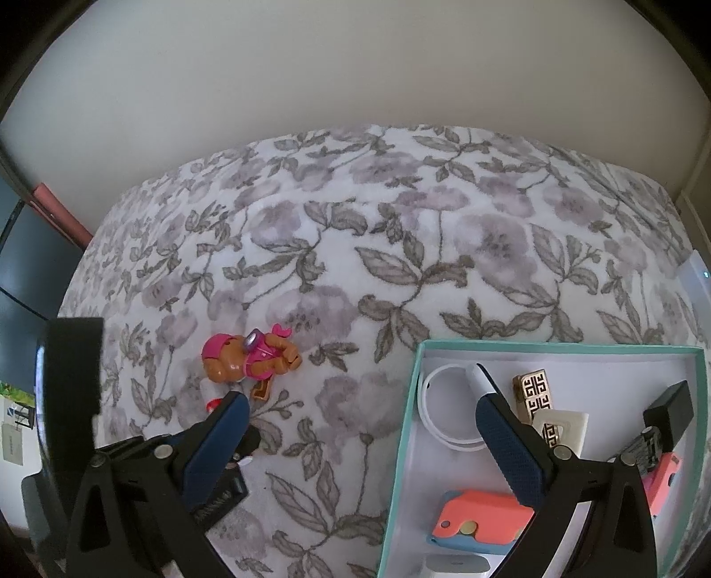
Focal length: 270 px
How far does the point at [522, 320] lie from the point of view of this shot?
17.8 centimetres or so.

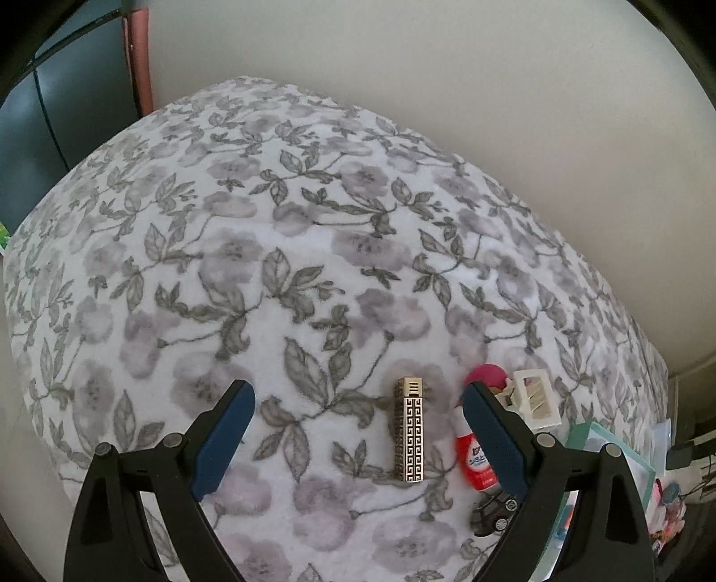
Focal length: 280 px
How far does the point at [231, 96] lie from the point of view of this shot?
39.9 centimetres or so.

